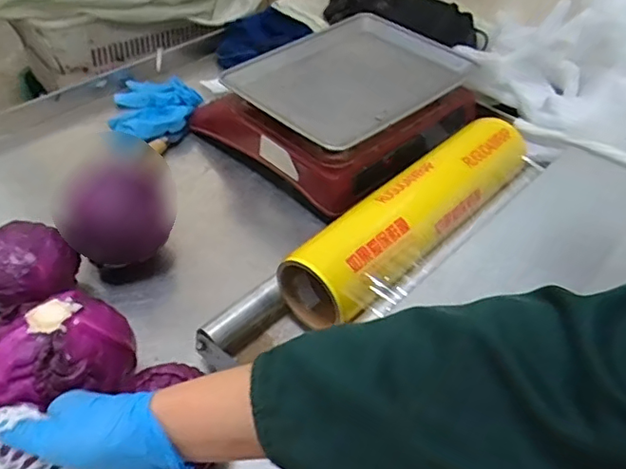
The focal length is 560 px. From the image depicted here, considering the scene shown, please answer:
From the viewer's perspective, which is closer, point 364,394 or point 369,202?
point 364,394

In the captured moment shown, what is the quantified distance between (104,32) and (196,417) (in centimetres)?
106.3

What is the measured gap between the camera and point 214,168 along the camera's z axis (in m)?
0.837

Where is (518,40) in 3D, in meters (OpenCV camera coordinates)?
(0.348, -0.332, 0.994)

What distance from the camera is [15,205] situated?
727 mm

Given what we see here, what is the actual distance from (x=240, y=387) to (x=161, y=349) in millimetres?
287

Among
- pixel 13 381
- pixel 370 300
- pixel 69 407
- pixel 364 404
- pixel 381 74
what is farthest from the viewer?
pixel 381 74

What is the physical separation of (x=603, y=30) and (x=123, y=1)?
2.809 feet

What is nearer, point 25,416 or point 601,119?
point 25,416

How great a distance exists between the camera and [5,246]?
56.2 cm

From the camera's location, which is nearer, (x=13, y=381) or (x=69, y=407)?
(x=69, y=407)

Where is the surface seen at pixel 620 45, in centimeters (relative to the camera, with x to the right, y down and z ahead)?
(49.5, -30.7, 95.8)

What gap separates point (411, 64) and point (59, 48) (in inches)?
29.21

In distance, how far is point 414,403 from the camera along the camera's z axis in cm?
30.8

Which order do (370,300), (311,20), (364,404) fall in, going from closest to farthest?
(364,404)
(370,300)
(311,20)

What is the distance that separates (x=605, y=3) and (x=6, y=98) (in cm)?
143.3

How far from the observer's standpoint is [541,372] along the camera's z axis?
11.26 inches

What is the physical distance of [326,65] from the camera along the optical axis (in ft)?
2.676

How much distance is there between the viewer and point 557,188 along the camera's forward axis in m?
0.694

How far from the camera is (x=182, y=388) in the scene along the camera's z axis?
34.7 centimetres

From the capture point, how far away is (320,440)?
1.048 feet

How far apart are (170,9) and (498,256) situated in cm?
89.1

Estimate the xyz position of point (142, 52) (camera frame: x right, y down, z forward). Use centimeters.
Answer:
(-39.9, -42.7, 128.6)
